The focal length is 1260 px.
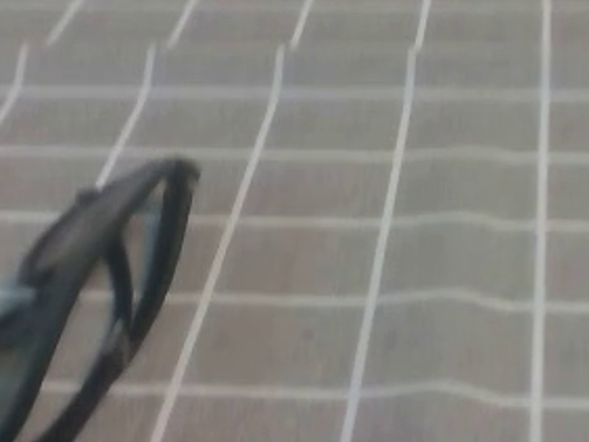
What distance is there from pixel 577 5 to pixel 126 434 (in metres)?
0.282

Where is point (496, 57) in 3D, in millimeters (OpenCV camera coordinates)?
(77, -63, 486)

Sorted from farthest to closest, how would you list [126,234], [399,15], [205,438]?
[399,15], [126,234], [205,438]

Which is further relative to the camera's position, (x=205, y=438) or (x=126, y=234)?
(x=126, y=234)

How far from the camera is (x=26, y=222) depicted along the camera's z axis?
0.426m

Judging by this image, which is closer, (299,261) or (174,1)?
(299,261)

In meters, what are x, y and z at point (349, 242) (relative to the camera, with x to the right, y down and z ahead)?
(0.017, 0.007, 0.396)

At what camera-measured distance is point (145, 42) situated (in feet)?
1.733

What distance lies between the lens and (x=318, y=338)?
0.359 meters

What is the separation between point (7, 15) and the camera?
56.6 centimetres

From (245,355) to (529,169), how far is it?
0.124 meters

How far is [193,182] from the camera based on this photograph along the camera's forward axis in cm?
43.1

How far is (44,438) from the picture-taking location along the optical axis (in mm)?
334

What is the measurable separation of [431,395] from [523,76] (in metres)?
0.178

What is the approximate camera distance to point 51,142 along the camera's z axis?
46.7 centimetres

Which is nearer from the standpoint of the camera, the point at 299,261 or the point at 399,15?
the point at 299,261

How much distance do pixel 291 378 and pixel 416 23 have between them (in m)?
0.219

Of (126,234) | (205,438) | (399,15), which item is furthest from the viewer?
(399,15)

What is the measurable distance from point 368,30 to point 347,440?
0.238m

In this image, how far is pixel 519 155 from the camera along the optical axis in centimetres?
42.7

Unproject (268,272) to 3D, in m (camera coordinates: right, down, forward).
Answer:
(-0.008, 0.016, 0.388)

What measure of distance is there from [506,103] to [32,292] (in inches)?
7.08

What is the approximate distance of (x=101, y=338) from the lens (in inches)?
14.57
